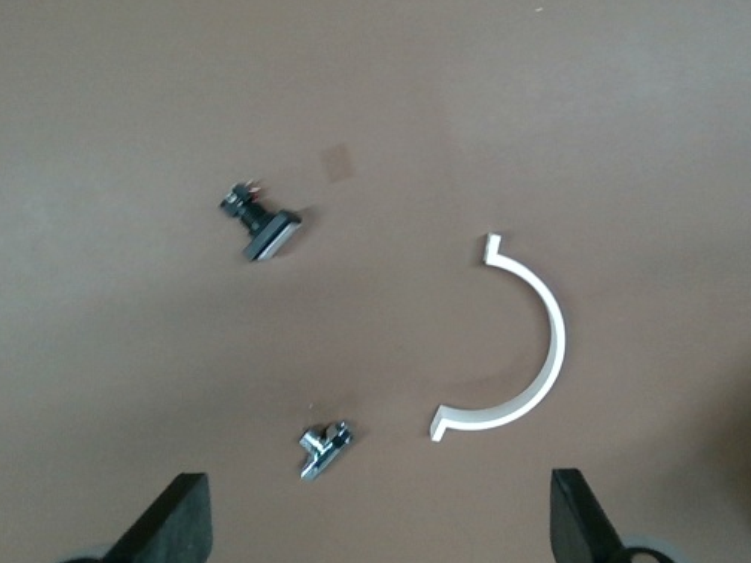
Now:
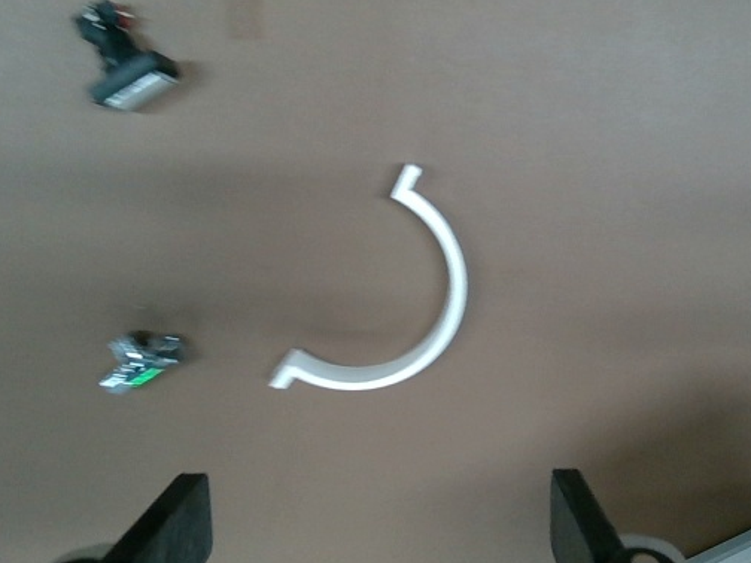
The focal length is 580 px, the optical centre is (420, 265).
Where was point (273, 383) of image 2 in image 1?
[430, 438]
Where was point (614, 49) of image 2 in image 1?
[622, 99]
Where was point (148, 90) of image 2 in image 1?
[282, 238]
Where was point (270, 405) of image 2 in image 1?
[433, 458]
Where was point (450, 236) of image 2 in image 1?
[538, 279]
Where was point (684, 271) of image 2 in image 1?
[739, 252]
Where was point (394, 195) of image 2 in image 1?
[486, 261]
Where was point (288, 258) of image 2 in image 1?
[416, 334]
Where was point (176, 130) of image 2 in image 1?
[308, 261]
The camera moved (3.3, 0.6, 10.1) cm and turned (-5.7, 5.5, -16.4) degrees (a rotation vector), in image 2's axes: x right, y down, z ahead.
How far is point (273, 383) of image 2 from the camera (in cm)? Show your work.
In image 1: (430, 438)
Lens distortion: small
With the camera's turn undone = (430, 438) rotated by (5.7, -5.5, 16.4) degrees = (335, 366)
Disparity in x = 335 − 273 = 62 px
Pixels from centre = 335 − 420 = -85 px
Depth = (focal length × move right − pixels from centre × move ahead) ÷ disparity = (580 × 3.3 − (-85) × 10.1) ÷ 62 = (1914 − (-858.5)) ÷ 62 = 2772.5 ÷ 62 = 44.7 cm
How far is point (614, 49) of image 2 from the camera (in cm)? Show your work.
In image 1: (622, 99)
Lens distortion: small
With the camera's turn undone = (622, 99) rotated by (5.7, -5.5, 16.4) degrees = (613, 99)
Disparity in y = 99 − 49 = 50 px
Pixels from centre = 99 − 265 = -166 px
Depth = (focal length × move down − pixels from centre × move ahead) ÷ disparity = (580 × 0.6 − (-166) × 10.1) ÷ 50 = (348 − (-1676.6)) ÷ 50 = 2024.6 ÷ 50 = 40.5 cm
